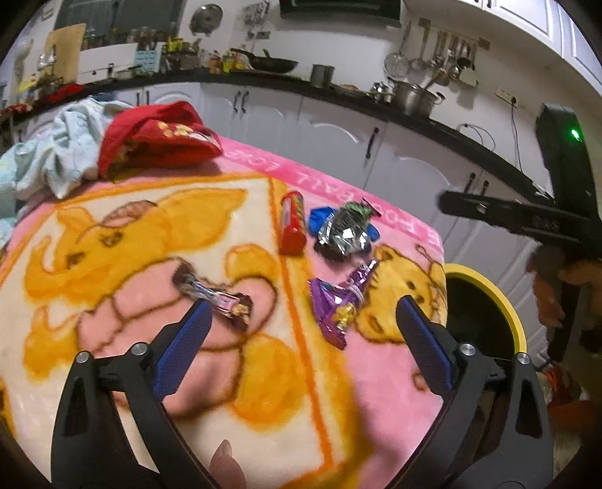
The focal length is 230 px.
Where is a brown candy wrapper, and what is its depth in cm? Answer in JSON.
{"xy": [215, 297], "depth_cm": 16.9}
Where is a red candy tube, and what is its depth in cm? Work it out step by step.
Pixel: (292, 221)
Edges: (281, 223), (305, 224)
Apparent size = √((305 - 281)² + (224 - 223)²) = 24 px
Real size ≈ 2.7 cm
Distance from the camera = focal length · real size / apparent size = 230 · 2.7 / 24 = 25.9 cm
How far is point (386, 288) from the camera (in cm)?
24.0
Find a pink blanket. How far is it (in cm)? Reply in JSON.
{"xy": [380, 391], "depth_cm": 14.4}
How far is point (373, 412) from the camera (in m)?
0.129
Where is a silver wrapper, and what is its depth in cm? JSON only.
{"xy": [344, 229], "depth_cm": 24.6}
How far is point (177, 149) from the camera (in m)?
0.327
